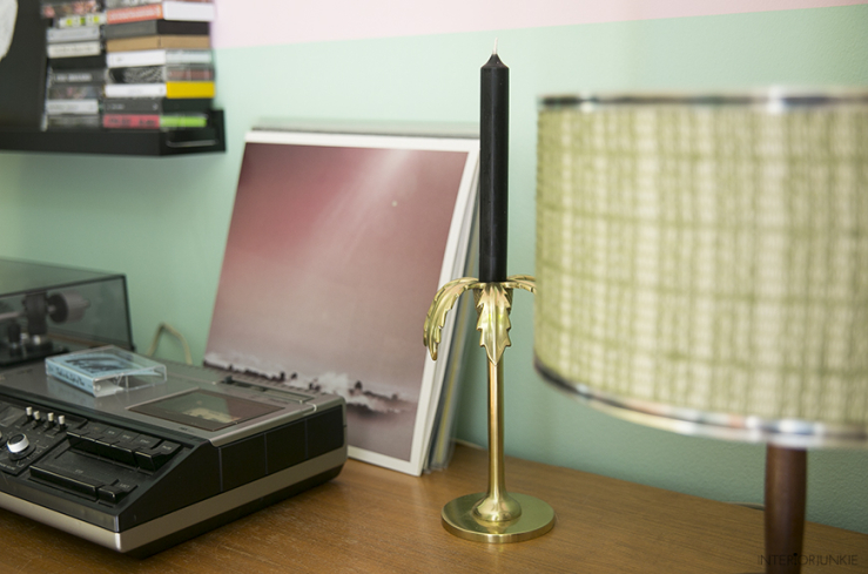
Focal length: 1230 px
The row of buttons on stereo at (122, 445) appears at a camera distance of 0.98 m.
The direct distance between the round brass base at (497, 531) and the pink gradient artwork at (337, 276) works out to 0.33 m.
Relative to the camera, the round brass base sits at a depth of 0.99 m.
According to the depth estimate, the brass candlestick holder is 0.97 m from the camera.
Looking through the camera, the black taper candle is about 0.97 m away.
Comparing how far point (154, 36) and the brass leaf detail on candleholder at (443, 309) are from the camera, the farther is point (154, 36).
